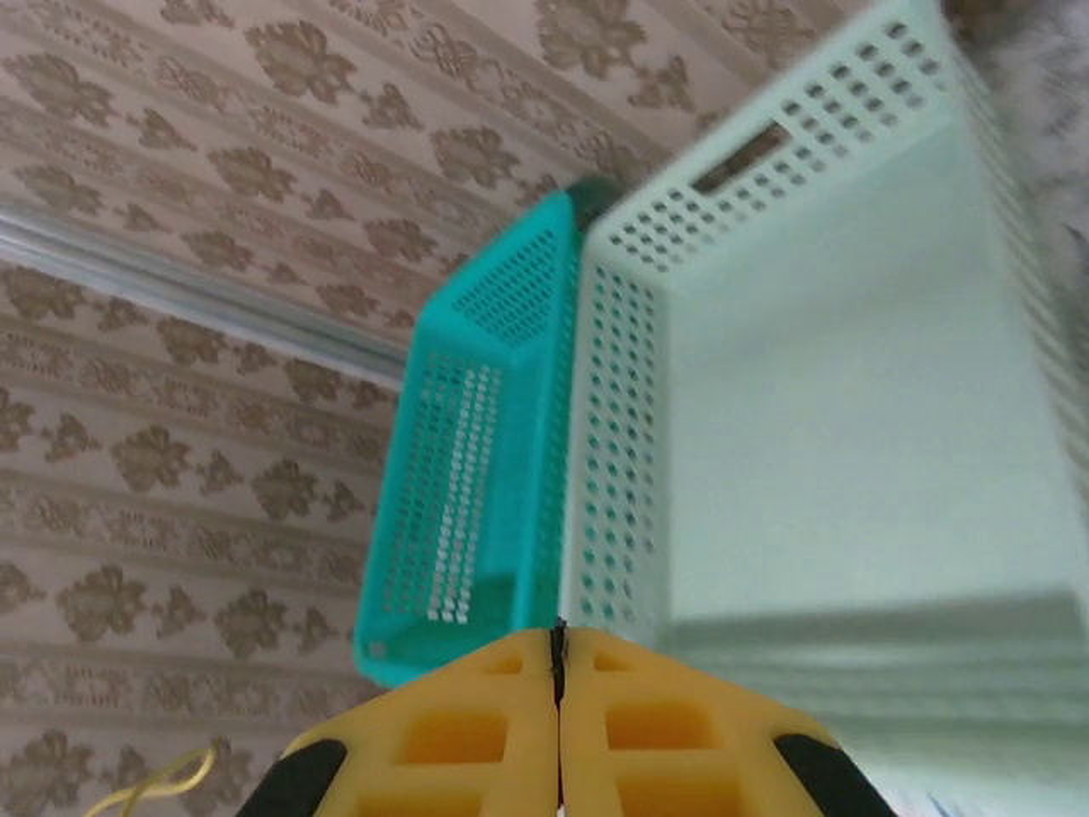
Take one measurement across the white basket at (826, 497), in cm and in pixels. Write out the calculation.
Physical size ≈ 33.4 cm
Opposite edges: (825, 45), (825, 715)
Apparent size = 715 − 45 = 670 px
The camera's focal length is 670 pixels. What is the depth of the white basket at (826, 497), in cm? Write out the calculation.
Distance = focal length × physical size ÷ apparent size = 670 × 33.4 ÷ 670 = 33.4 cm
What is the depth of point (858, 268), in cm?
37.6
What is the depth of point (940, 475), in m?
0.306
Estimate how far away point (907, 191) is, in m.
0.363
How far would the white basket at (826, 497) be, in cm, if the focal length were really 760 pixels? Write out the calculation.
Distance = focal length × physical size ÷ apparent size = 760 × 33.4 ÷ 670 = 37.9 cm
